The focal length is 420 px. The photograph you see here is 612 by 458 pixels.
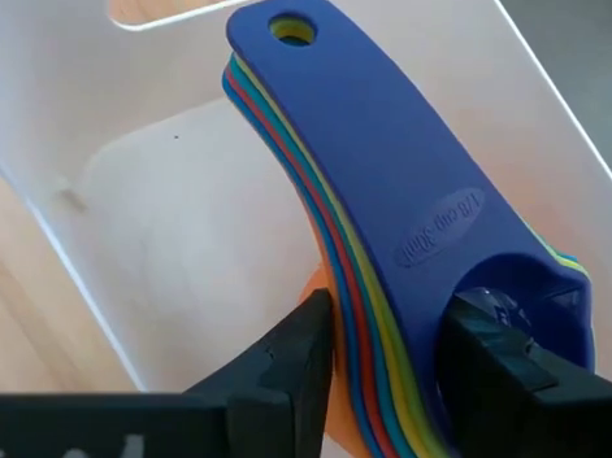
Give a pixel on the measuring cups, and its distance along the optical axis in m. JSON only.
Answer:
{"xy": [413, 217], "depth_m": 0.089}

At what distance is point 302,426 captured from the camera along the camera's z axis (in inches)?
2.56

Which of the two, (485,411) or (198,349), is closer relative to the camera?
(485,411)

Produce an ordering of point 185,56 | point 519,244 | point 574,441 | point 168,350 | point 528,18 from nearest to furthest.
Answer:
1. point 574,441
2. point 519,244
3. point 168,350
4. point 185,56
5. point 528,18

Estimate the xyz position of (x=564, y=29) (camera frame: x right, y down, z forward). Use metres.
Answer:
(1.055, -0.819, 1.621)

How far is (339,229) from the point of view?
0.091 m

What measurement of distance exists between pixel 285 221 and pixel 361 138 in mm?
90

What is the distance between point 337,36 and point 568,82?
1849 millimetres

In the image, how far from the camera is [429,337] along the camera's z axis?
8.5 cm

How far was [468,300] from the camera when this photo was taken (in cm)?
9.8

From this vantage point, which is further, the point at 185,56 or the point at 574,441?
the point at 185,56

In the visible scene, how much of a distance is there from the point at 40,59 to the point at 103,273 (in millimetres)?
89

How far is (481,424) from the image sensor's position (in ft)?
0.243

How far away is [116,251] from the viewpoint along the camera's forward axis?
15.8 centimetres

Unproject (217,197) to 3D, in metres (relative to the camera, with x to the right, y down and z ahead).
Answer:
(-0.035, -0.012, 0.172)

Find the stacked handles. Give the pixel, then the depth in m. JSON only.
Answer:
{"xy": [368, 301], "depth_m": 0.088}

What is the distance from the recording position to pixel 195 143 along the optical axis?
176mm

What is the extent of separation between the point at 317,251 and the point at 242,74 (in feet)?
0.302

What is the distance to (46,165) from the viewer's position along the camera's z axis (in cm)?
16.2
